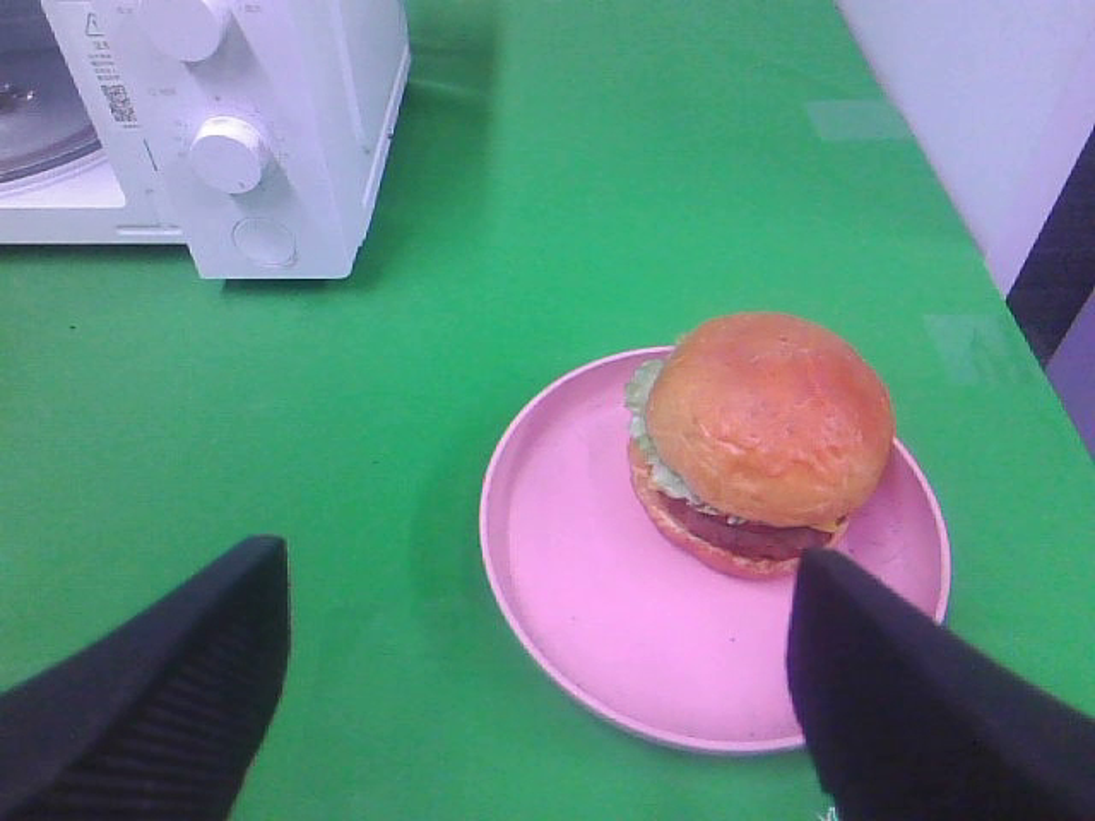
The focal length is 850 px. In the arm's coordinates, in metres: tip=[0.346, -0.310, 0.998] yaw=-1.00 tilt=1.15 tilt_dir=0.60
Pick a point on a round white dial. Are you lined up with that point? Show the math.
Round white dial: at (230, 158)
Going straight down, the gripper lands: below the picture
Gap right in the picture: about -0.164 m
Gap up in the picture: about 0.330 m
Picture right, in the arm's axes = (cos(yaw), sin(yaw)) = (cos(-1.00), sin(-1.00)) = (0.540, -0.841)
Picture up, in the arm's axes = (-sin(yaw), cos(yaw)) = (0.841, 0.540)
Move = gap right * picture right + gap up * picture up = -0.164 * (0.540, -0.841) + 0.330 * (0.841, 0.540) = (0.189, 0.316) m
Target = tip + move = (0.346, -0.310) + (0.189, 0.316) = (0.535, 0.006) m
Length of the move = sqrt(0.189^2 + 0.316^2) = 0.368 m
Lined up (within 0.02 m)? 0.368 >= 0.02, so no
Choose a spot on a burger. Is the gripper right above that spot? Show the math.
Burger: at (762, 440)
Going straight down, the gripper lands: below the picture
Gap right in the picture: about 0.077 m
Gap up in the picture: about 0.151 m
Picture right, in the arm's axes = (cos(yaw), sin(yaw)) = (cos(-1.00), sin(-1.00)) = (0.540, -0.841)
Picture up, in the arm's axes = (-sin(yaw), cos(yaw)) = (0.841, 0.540)
Move = gap right * picture right + gap up * picture up = 0.077 * (0.540, -0.841) + 0.151 * (0.841, 0.540) = (0.169, 0.017) m
Target = tip + move = (0.346, -0.310) + (0.169, 0.017) = (0.515, -0.293) m
Length of the move = sqrt(0.169^2 + 0.017^2) = 0.170 m
Lined up (within 0.02 m)? 0.170 >= 0.02, so no
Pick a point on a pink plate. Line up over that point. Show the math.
Pink plate: at (668, 645)
Going straight down, the gripper lands: below the picture
Gap right in the picture: about 0.041 m
Gap up in the picture: about 0.115 m
Picture right, in the arm's axes = (cos(yaw), sin(yaw)) = (cos(-1.00), sin(-1.00)) = (0.540, -0.841)
Picture up, in the arm's axes = (-sin(yaw), cos(yaw)) = (0.841, 0.540)
Move = gap right * picture right + gap up * picture up = 0.041 * (0.540, -0.841) + 0.115 * (0.841, 0.540) = (0.119, 0.028) m
Target = tip + move = (0.346, -0.310) + (0.119, 0.028) = (0.465, -0.282) m
Length of the move = sqrt(0.119^2 + 0.028^2) = 0.122 m
Lined up before moving (within 0.02 m)? 0.122 >= 0.02, so no
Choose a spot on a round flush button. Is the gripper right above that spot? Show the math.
Round flush button: at (264, 240)
Going straight down, the gripper lands: below the picture
Gap right in the picture: about -0.169 m
Gap up in the picture: about 0.346 m
Picture right, in the arm's axes = (cos(yaw), sin(yaw)) = (cos(-1.00), sin(-1.00)) = (0.540, -0.841)
Picture up, in the arm's axes = (-sin(yaw), cos(yaw)) = (0.841, 0.540)
Move = gap right * picture right + gap up * picture up = -0.169 * (0.540, -0.841) + 0.346 * (0.841, 0.540) = (0.200, 0.329) m
Target = tip + move = (0.346, -0.310) + (0.200, 0.329) = (0.546, 0.019) m
Length of the move = sqrt(0.200^2 + 0.329^2) = 0.385 m
Lined up (within 0.02 m)? 0.385 >= 0.02, so no
